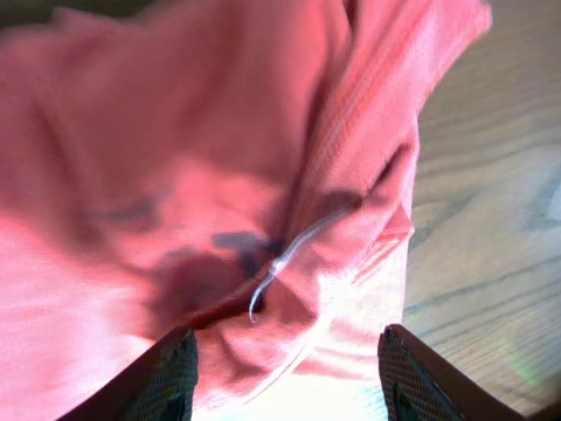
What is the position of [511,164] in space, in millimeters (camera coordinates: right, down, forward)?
(140, -28, 226)

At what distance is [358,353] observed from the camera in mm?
219

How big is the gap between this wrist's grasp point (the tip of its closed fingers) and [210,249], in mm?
91

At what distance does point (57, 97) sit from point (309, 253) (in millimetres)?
125

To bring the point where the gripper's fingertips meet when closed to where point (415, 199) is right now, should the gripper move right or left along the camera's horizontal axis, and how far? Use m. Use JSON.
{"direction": "right", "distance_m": 0.076}

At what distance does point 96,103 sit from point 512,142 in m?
0.223

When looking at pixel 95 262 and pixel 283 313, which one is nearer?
pixel 95 262

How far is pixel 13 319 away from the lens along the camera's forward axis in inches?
6.55

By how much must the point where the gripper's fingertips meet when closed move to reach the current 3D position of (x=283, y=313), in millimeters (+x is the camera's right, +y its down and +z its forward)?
(0, 17, 90)

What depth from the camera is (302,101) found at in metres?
0.170

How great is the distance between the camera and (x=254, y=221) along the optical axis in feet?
0.591

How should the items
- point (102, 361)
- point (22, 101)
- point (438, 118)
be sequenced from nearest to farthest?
point (22, 101), point (102, 361), point (438, 118)

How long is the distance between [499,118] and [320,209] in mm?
125

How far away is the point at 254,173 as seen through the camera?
6.79 inches

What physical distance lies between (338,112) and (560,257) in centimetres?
20.2

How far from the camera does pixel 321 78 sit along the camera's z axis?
17.1 cm

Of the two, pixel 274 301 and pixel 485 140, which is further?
pixel 485 140

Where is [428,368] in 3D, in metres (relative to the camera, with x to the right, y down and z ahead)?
(0.027, 0.029, 0.068)

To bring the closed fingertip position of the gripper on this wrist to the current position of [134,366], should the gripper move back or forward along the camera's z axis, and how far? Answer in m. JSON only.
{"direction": "back", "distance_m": 0.024}

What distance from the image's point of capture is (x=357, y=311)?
0.208 m

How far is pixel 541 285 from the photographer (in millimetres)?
258

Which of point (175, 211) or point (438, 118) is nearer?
point (175, 211)

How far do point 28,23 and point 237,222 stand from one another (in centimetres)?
11.5

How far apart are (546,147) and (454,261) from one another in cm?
9.1

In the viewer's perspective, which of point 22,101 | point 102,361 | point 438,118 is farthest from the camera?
point 438,118

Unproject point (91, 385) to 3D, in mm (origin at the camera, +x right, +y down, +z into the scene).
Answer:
(-91, 84, 183)

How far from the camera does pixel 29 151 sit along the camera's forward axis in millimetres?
151
